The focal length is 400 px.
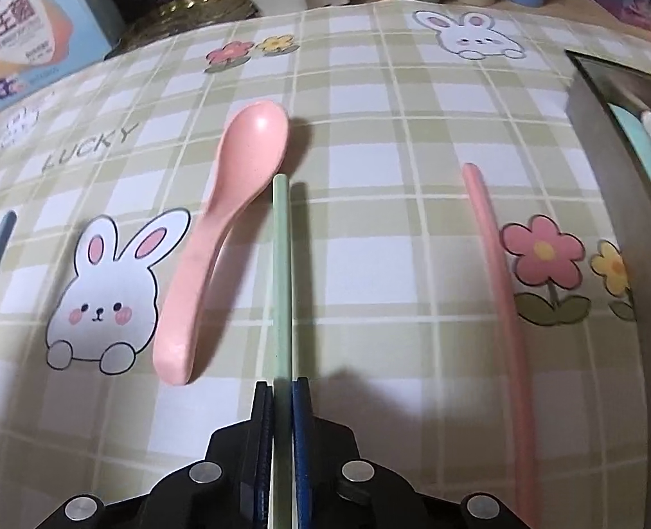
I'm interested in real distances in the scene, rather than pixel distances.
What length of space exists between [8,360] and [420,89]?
29.0 centimetres

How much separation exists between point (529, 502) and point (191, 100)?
0.989 feet

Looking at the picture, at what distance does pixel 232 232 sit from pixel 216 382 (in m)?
0.072

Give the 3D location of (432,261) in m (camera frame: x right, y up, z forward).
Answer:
(0.044, 0.002, 0.160)

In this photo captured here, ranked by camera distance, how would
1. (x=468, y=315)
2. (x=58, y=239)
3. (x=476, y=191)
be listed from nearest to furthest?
(x=468, y=315)
(x=476, y=191)
(x=58, y=239)

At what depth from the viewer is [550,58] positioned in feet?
0.815

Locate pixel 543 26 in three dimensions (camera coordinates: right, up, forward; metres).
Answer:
(0.211, 0.228, 0.284)

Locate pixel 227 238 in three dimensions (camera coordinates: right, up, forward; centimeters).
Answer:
(-4.5, 1.3, 18.1)

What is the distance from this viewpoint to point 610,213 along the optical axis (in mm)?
160

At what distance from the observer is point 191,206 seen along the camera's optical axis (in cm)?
19.7

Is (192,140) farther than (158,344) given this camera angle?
Yes

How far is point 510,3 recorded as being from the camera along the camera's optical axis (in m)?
0.370

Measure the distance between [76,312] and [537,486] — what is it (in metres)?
0.216

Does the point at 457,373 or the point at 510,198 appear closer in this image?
the point at 457,373

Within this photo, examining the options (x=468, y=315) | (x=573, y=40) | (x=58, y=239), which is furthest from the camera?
(x=573, y=40)

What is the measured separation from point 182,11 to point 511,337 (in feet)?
1.973

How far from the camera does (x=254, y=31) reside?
1.042 feet

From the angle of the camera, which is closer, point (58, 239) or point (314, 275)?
point (314, 275)

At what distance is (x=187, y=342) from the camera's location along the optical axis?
139 millimetres

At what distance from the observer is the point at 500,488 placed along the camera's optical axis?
0.357ft

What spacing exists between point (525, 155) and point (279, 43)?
0.216m

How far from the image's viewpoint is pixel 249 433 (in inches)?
3.35

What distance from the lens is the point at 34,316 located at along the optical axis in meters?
0.173
